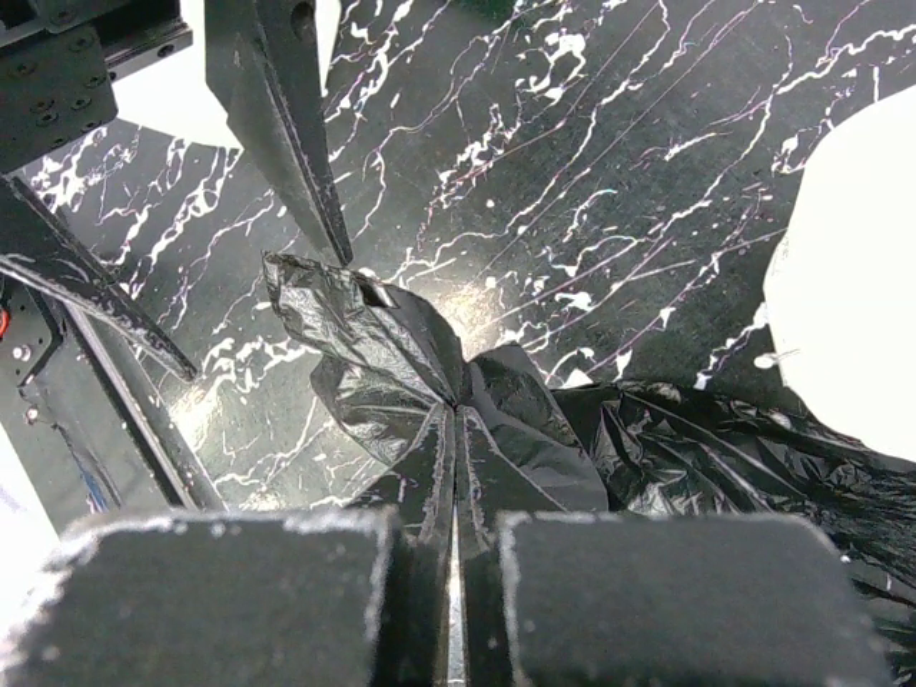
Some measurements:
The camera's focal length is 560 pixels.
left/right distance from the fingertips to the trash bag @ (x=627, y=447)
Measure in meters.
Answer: That's 0.092 meters right.
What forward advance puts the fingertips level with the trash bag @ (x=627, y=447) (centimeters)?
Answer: 7.5 centimeters along the approach axis.
